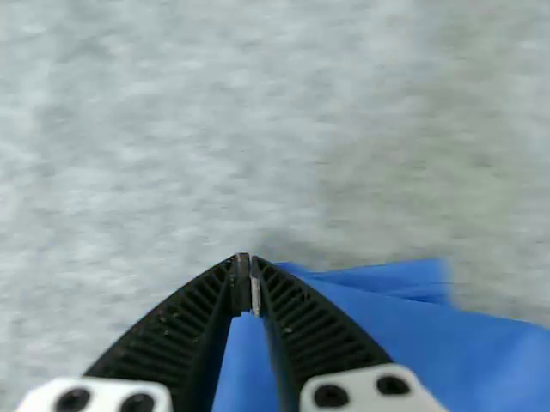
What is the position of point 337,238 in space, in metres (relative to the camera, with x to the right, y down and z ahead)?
(0.034, 0.018, 0.186)

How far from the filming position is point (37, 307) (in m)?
0.175

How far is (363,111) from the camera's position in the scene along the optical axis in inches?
7.01

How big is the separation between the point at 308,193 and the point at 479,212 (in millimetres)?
84

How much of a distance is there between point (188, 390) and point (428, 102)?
0.522ft

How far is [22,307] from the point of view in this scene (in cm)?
17.5

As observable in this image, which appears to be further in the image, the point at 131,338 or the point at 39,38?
the point at 39,38

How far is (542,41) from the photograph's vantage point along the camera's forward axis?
0.580ft

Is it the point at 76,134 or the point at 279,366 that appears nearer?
the point at 279,366

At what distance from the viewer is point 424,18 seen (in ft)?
0.565

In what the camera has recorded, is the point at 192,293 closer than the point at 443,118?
Yes

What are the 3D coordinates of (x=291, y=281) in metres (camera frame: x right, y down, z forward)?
(0.008, 0.023, 0.111)

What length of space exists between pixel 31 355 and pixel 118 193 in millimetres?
85

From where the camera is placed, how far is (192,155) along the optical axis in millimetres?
175

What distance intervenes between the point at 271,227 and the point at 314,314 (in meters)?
0.089

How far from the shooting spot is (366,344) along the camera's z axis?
0.086 metres

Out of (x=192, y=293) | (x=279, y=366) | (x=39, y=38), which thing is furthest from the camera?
(x=39, y=38)

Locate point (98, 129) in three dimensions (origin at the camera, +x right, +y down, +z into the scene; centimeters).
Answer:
(-7.2, -3.1, 17.0)

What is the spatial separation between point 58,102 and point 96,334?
105mm

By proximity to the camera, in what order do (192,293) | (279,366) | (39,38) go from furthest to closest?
(39,38), (192,293), (279,366)

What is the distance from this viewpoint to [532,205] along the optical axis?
190mm

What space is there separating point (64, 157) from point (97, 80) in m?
0.036

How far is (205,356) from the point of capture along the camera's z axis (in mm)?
87
